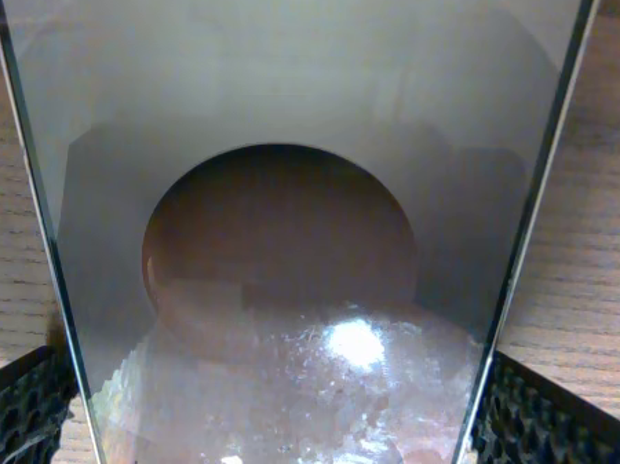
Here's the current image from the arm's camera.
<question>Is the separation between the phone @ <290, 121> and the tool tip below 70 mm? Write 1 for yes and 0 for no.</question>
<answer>1</answer>
